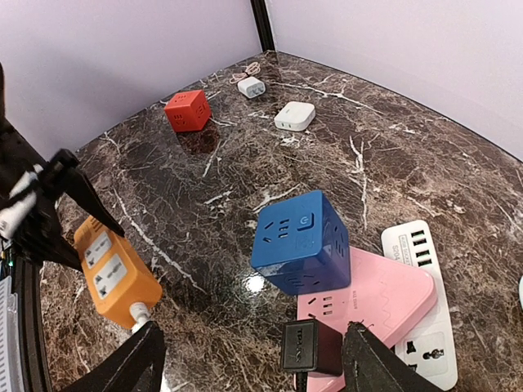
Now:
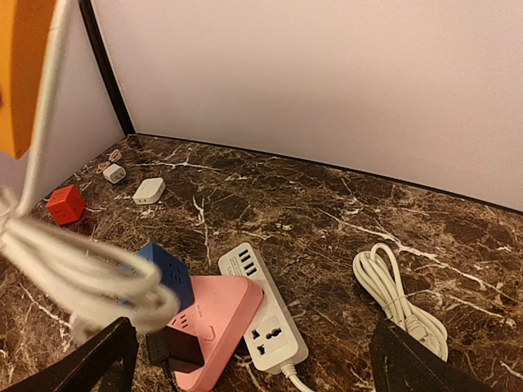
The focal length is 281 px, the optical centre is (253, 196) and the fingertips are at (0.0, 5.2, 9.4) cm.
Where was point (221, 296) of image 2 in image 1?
[391, 289]
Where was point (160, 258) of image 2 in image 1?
[328, 218]
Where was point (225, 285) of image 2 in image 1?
[401, 277]
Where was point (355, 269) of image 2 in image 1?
[522, 289]
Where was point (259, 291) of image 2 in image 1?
[435, 295]
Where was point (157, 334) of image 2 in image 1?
[303, 329]
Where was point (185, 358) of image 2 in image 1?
[329, 369]
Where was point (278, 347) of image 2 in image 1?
[433, 374]
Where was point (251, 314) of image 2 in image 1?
[416, 320]
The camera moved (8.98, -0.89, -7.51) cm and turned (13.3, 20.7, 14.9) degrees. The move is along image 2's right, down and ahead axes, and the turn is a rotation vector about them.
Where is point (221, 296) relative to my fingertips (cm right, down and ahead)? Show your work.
In image 1: (391, 289)
Lens distortion: too large to triangulate
Depth by eye: about 27.2 cm
Right of the camera: about -3.3 cm
Down from the camera: about 10.1 cm
From the fingertips = (right, down, depth) - fingertips = (-3.3, 10.1, 27.2) - (0.0, 5.2, 9.4) = (-3.3, 4.9, 17.8) cm
Between the fingers? no
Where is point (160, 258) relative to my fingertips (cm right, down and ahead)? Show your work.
In image 1: (328, 218)
Lens distortion: too large to triangulate
Depth by eye: about 28.5 cm
Right of the camera: about -10.0 cm
Down from the camera: about 6.6 cm
From the fingertips = (right, down, depth) - fingertips = (-10.0, 6.6, 28.5) - (0.0, 5.2, 9.4) = (-10.0, 1.4, 19.1) cm
Between the fingers? no
